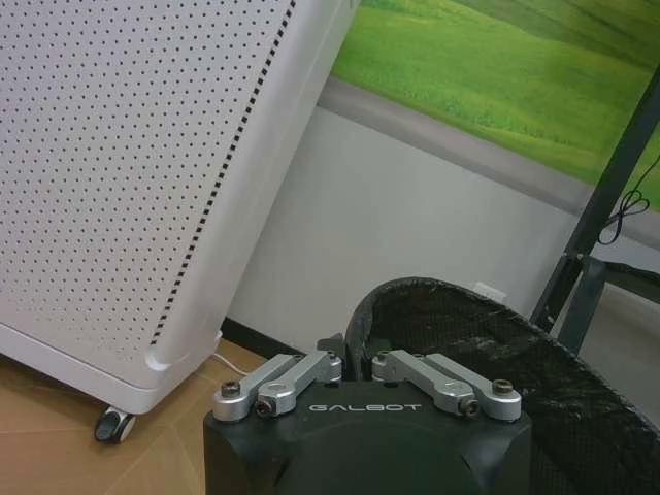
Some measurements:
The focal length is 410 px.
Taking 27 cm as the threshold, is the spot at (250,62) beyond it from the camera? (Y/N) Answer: Y
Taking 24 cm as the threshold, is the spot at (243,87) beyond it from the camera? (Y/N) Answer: Y
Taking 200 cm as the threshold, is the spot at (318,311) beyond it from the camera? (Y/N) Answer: N
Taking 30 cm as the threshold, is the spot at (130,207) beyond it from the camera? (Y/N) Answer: Y
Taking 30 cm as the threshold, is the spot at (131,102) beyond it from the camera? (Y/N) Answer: Y
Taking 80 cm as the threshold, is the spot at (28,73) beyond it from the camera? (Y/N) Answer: N
